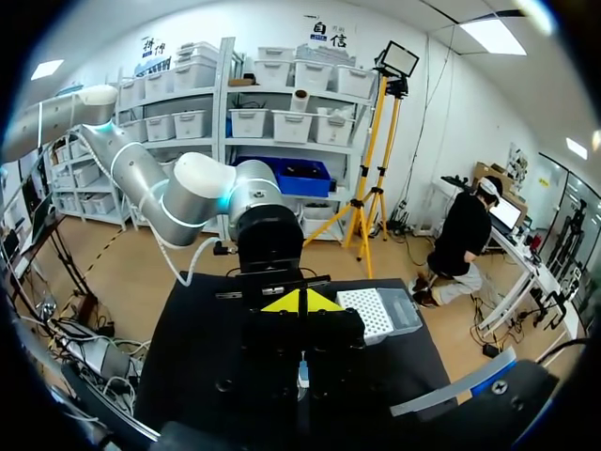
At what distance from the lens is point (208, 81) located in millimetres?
1237

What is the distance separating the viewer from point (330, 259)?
1780 millimetres

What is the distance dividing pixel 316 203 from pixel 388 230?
1003 millimetres

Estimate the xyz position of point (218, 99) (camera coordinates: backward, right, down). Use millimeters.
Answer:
(-1180, -642, -896)

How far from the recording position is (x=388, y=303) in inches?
18.18

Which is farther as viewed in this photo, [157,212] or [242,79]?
[242,79]

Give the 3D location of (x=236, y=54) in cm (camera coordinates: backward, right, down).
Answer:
(-117.8, -58.1, -139.9)

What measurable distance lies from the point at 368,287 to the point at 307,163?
162.9 cm

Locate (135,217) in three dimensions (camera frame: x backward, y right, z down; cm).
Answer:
(-166.0, -193.3, -2.0)

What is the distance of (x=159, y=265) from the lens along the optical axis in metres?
1.369

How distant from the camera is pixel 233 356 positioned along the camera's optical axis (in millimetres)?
318

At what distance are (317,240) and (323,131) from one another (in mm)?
1071

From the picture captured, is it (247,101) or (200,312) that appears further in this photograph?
(247,101)

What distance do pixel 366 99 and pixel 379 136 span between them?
66.5 centimetres

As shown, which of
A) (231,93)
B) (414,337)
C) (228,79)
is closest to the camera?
(414,337)

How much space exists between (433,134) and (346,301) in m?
2.432

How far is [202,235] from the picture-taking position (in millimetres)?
1818

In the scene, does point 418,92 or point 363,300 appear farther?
point 418,92

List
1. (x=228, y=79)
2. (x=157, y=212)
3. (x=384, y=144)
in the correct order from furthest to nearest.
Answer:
(x=384, y=144), (x=228, y=79), (x=157, y=212)

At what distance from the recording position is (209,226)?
178.9 cm

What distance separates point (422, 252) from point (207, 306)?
7.501 ft

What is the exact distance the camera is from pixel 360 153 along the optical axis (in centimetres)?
149.2

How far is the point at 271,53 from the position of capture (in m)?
1.110
